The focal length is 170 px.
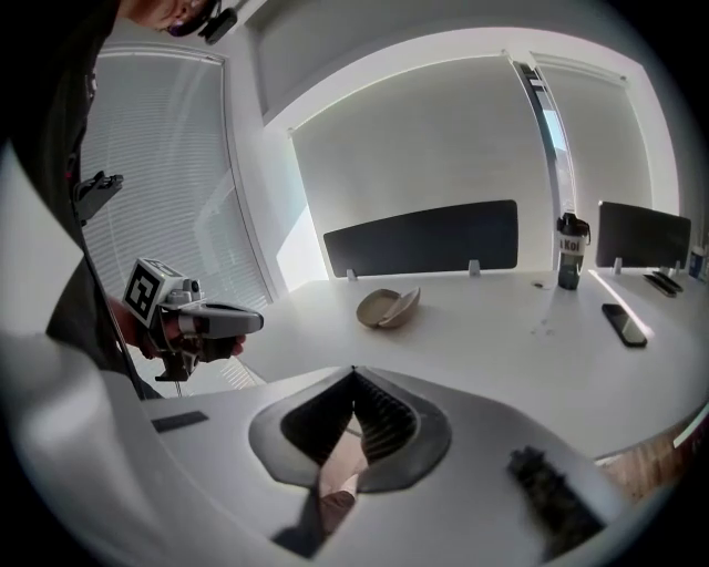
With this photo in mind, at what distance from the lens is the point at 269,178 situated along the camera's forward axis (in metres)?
0.785

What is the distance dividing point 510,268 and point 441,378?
0.502 meters

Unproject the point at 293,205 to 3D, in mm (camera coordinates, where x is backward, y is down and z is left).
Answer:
(-921, -474, 380)

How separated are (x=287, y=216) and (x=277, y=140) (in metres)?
0.515

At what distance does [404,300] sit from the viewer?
46.7 cm

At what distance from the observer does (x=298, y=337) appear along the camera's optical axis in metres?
0.472

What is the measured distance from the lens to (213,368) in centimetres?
57.5

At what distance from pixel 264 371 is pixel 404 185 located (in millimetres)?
884

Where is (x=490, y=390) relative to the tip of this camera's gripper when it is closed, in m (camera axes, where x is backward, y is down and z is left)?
(-0.083, 0.112, -0.214)

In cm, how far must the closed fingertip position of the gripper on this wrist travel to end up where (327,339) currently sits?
34.5

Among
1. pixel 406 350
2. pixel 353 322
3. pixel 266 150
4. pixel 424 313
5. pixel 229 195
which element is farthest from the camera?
pixel 266 150

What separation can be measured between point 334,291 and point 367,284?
6.01 inches

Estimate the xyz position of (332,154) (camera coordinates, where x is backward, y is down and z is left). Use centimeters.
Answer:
(-77.7, -70.9, 12.6)

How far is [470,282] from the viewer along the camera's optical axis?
1.627 ft

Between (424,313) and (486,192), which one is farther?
(486,192)

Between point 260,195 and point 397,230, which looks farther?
point 260,195

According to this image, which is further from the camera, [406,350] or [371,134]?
[371,134]

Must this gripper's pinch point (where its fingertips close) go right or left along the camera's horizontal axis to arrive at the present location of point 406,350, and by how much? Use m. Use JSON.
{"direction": "right", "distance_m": 0.111}

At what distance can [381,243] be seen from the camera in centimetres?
66.5

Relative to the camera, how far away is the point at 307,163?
85.9cm

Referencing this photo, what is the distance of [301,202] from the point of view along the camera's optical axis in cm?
96.8

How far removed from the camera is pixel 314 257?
105.6 centimetres

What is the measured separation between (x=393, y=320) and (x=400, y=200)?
1.984 feet

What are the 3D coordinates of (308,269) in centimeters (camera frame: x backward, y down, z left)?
(-102.3, -8.9, 29.7)

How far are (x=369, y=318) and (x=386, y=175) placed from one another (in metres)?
0.680

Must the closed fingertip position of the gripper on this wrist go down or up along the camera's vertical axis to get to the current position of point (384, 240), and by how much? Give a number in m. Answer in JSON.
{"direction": "up", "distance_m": 0.226}

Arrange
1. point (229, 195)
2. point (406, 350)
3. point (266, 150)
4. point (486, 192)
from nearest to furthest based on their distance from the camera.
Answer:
point (406, 350) < point (486, 192) < point (229, 195) < point (266, 150)
